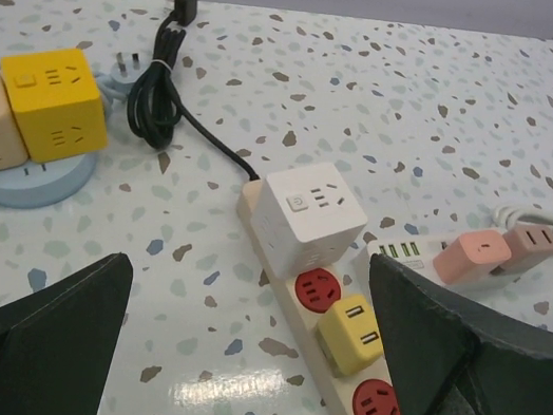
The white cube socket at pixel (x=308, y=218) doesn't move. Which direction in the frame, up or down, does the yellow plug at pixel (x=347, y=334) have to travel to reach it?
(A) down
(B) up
B
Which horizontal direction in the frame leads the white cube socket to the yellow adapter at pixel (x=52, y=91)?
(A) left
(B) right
A
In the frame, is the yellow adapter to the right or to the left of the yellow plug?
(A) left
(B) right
A
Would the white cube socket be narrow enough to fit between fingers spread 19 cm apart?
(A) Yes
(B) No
A
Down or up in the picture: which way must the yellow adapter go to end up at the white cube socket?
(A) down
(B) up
A
